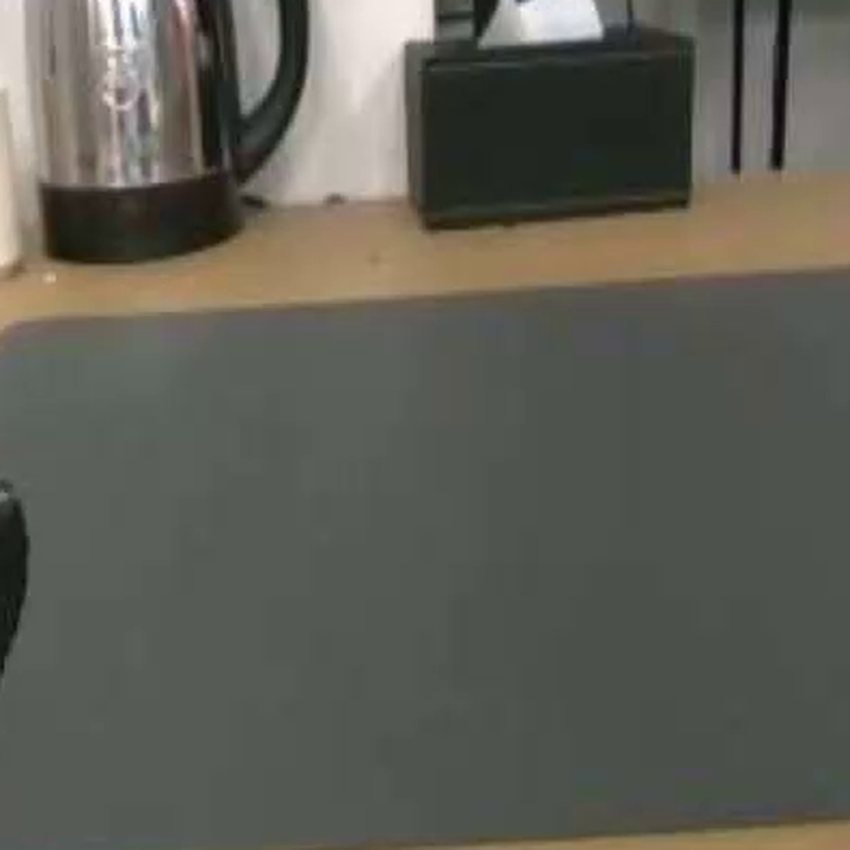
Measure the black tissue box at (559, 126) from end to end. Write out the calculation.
True size ≈ 20.1 cm
Edges: (408, 136), (692, 118)
Size in the image = √((692 − 408)² + (136 − 118)²) = 285 px
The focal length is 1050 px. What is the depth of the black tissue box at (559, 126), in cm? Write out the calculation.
Depth = focal length × true size ÷ size in the image = 1050 × 20.1 ÷ 285 = 74.1 cm
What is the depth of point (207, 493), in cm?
39.3
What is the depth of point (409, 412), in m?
0.449
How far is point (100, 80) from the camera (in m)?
0.675
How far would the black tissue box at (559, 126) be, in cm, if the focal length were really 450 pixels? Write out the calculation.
Depth = focal length × true size ÷ size in the image = 450 × 20.1 ÷ 285 = 31.7 cm
